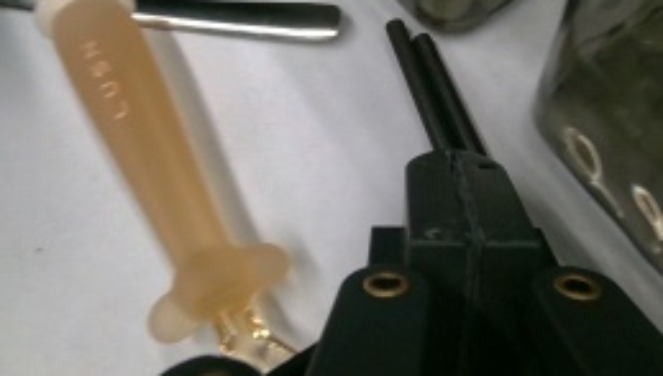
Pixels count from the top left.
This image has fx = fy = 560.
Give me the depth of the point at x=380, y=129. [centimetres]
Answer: 12.1
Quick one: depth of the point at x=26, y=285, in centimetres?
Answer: 12.4
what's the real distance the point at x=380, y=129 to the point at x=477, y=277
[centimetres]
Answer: 5.8
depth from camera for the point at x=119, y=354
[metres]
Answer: 0.116
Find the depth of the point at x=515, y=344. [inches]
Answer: 2.8
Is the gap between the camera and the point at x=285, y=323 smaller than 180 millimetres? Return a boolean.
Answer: true
